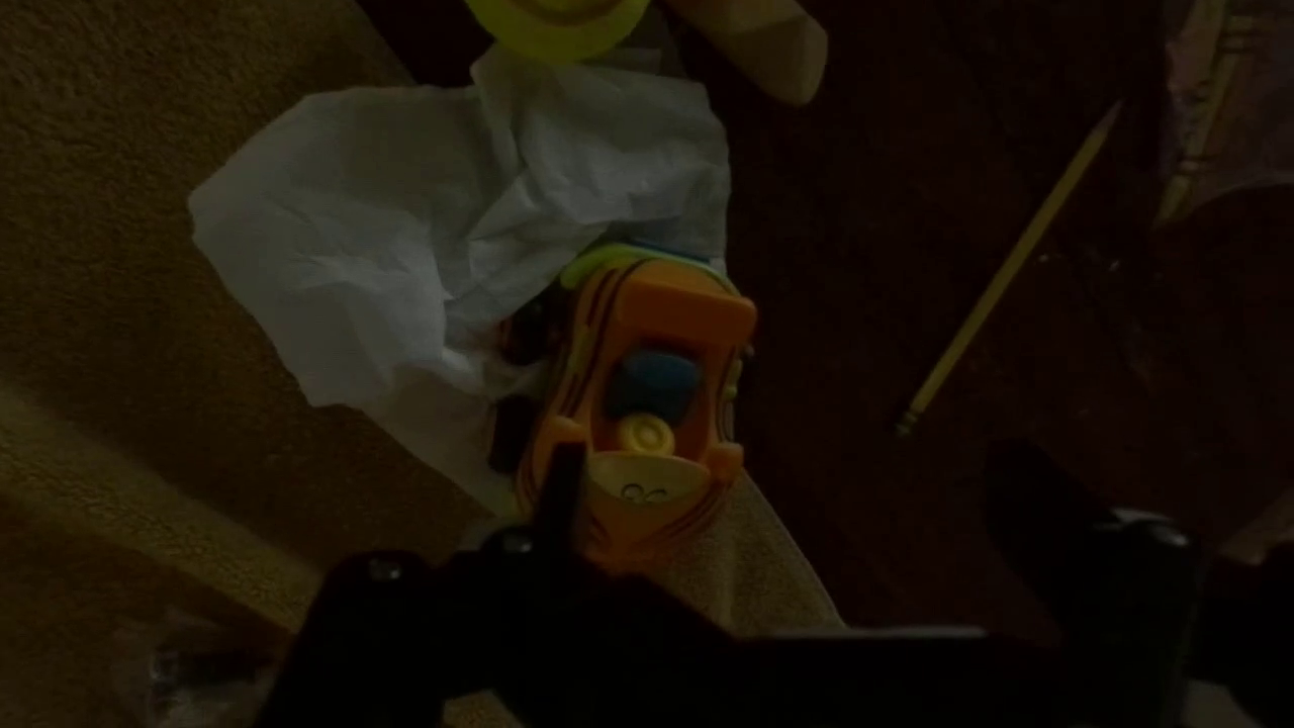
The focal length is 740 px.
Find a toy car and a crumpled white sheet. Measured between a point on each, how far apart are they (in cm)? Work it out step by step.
Toy car: pixel (653, 384), depth: about 24.8 cm
Crumpled white sheet: pixel (405, 232), depth: about 24.4 cm
Offset in the image plane: about 9.6 cm
Depth offset = 24.8 - 24.4 = 0.4 cm
Straight-line distance = sqrt(offset in the image plane^2 + depth offset^2) = sqrt(9.6^2 + 0.4^2) = 9.6 cm
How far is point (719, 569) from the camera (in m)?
0.329
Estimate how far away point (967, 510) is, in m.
0.369
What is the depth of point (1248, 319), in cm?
37.2
